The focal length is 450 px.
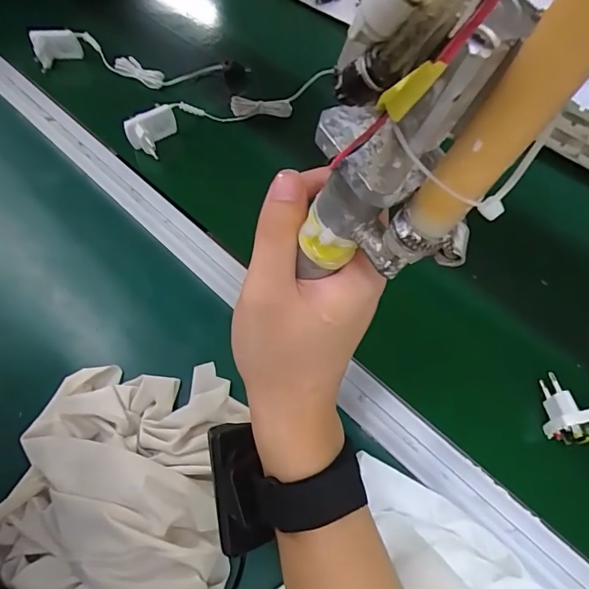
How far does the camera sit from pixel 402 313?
553mm

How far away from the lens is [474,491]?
1.217ft

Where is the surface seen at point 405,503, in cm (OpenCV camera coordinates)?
(8.6, 16.1, 35.0)

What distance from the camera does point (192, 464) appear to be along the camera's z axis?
1.160 feet

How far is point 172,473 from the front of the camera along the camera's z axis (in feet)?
1.139

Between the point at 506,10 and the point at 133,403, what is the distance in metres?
0.382

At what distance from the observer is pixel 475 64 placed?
4.09 inches

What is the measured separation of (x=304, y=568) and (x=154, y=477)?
0.156 metres

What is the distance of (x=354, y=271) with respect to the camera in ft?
0.679

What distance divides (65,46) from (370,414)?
663mm

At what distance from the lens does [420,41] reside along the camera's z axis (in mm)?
94

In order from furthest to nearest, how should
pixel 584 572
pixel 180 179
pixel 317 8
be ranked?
pixel 317 8, pixel 180 179, pixel 584 572

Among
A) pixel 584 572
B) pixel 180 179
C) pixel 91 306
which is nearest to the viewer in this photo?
pixel 584 572

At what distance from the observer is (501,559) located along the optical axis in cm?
30.8

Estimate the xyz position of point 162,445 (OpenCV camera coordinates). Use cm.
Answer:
(-10.5, 12.0, 36.1)

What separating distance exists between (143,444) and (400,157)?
326mm

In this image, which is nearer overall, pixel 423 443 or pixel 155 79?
pixel 423 443

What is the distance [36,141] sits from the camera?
1.906ft

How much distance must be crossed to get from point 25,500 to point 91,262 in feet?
0.899

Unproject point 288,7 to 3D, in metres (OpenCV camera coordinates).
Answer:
(-0.009, -0.480, 0.760)

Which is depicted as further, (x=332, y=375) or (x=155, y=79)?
(x=155, y=79)

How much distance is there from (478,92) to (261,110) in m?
0.513

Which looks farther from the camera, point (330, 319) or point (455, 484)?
point (455, 484)
